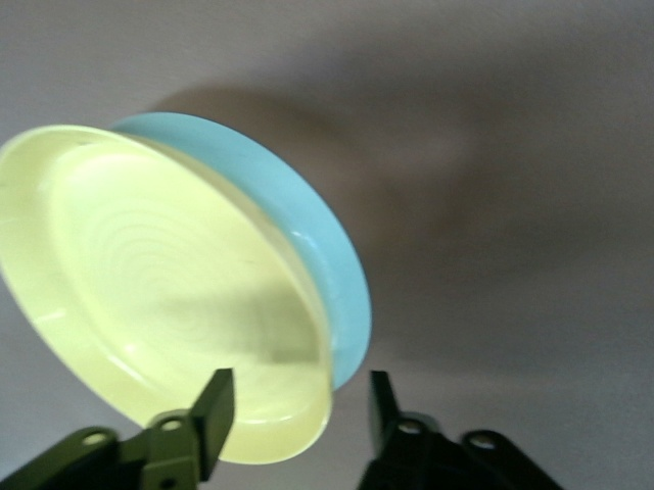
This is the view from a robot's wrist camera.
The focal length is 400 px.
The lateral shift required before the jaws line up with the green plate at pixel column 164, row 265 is 7 cm to the left.
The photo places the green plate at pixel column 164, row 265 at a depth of 18 cm.
